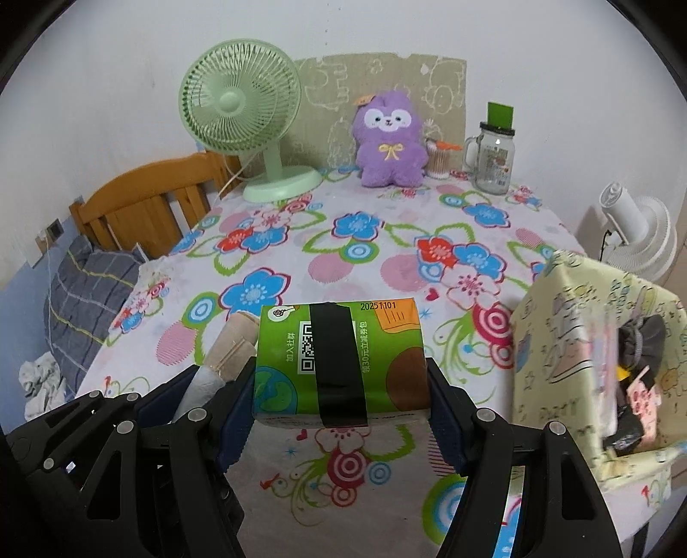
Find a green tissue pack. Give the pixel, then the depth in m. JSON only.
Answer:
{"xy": [339, 361], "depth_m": 0.102}

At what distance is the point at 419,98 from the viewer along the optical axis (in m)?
0.449

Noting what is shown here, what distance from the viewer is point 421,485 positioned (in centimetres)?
13.9

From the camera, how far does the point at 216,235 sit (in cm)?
40.9

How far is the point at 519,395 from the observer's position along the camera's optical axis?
151 millimetres

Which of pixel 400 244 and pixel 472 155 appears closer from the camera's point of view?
pixel 400 244

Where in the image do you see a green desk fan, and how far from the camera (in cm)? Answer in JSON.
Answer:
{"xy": [241, 107], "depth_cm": 31.3}

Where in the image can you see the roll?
[228, 348]

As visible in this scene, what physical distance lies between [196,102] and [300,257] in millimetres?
332

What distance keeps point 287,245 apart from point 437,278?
0.670ft

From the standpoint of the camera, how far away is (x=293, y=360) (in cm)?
10.2

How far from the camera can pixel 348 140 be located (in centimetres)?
54.5

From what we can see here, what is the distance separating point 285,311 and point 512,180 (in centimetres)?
64.8

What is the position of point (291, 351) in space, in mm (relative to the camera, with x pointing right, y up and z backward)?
(-20, -23, -105)

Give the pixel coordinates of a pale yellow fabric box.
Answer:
[593,344]

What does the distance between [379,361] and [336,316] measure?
2.7 centimetres

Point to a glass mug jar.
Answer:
(494, 163)

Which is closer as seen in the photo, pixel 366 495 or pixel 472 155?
pixel 366 495

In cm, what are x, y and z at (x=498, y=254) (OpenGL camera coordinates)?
(20.7, 5.2, -30.2)

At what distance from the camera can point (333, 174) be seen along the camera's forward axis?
0.558 metres

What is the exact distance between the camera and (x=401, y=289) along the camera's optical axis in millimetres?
275

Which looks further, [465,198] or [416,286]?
[465,198]

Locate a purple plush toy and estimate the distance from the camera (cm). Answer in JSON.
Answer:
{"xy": [389, 142], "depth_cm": 42.7}
